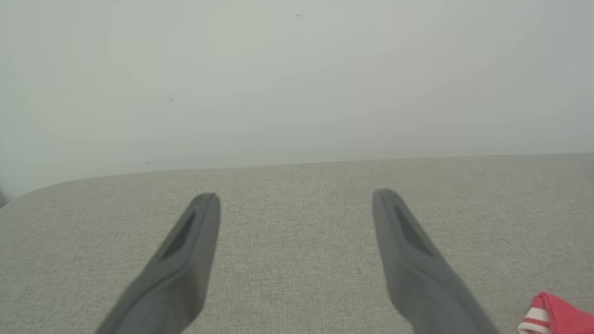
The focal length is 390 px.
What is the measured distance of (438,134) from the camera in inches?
25.73

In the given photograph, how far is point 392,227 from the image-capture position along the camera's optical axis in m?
0.09

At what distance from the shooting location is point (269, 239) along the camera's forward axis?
0.35 meters

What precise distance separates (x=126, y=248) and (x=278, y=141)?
0.35 metres

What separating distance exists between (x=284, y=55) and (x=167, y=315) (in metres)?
0.56

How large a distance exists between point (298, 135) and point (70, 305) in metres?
0.43

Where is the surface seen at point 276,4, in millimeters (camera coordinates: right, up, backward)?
(-29, 232, -561)

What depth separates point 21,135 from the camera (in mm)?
669

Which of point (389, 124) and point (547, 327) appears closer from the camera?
point (547, 327)

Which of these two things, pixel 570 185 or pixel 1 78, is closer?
pixel 570 185

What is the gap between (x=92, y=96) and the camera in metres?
0.63

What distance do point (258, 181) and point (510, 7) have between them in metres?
0.45

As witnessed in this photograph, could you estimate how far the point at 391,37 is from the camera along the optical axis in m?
0.58

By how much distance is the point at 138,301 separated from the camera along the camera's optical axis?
0.07 m

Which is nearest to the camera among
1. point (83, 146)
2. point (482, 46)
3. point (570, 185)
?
point (570, 185)

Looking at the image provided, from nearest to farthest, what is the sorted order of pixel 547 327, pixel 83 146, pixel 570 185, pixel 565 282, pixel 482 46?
1. pixel 547 327
2. pixel 565 282
3. pixel 570 185
4. pixel 482 46
5. pixel 83 146

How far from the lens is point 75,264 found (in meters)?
0.34

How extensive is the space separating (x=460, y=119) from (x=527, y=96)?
4.48 inches

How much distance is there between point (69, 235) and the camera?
0.39m

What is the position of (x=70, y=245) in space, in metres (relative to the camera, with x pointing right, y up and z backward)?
(-0.213, -0.074, -0.372)

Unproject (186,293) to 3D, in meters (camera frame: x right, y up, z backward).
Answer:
(-0.022, -0.025, -0.076)

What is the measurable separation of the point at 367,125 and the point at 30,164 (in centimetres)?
59.0

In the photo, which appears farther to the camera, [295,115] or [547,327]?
[295,115]
